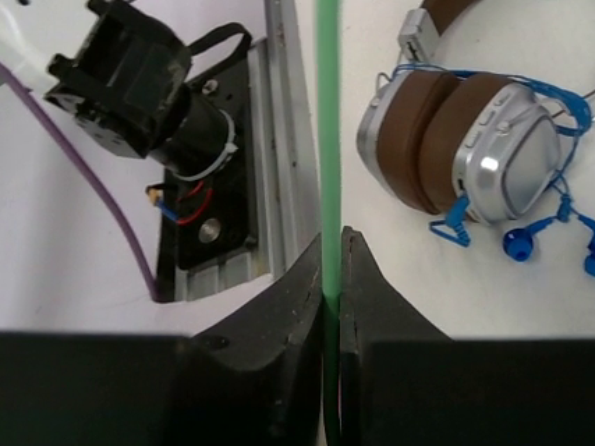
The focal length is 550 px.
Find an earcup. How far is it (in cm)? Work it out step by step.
Position in the image: (422, 92)
Endpoints: (404, 202), (425, 71)
Span in pixels = √((425 - 404)² + (202 - 71)²) = 133 px
Physical span ≈ 7.3 cm
Distance from the camera = focal length · physical span / span in pixels = 550 · 7.3 / 133 = 30.2 cm
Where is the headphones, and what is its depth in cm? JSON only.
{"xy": [463, 144], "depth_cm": 26.5}
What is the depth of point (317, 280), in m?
0.10
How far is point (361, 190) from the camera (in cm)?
37.3
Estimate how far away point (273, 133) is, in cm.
45.3
